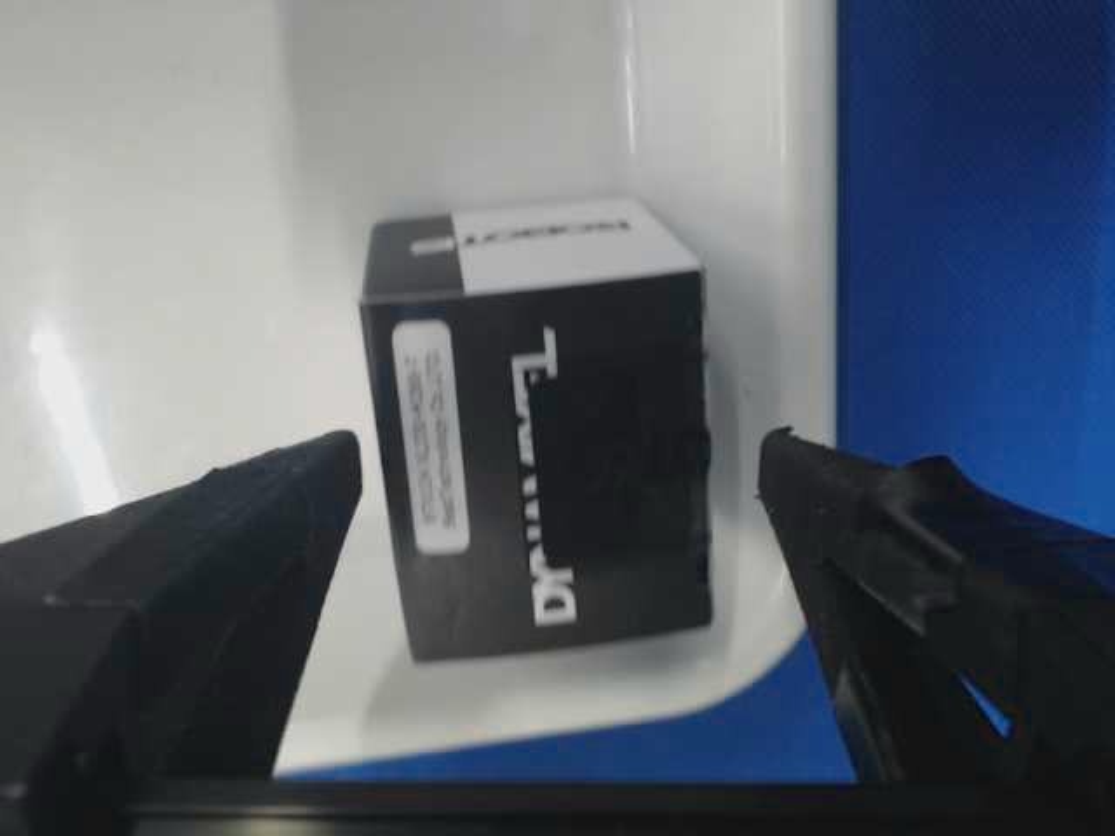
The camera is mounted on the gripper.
> Compute the real length of the box.
A ruler laid along the box would read about 6.9 cm.
> Is the box's width under 2 cm?
no
> Estimate the distance between the camera and the box.
Looking through the camera, the box is about 14.7 cm away.
> Report the depth value at the tray.
The distance from the camera to the tray comes out to 19.8 cm.
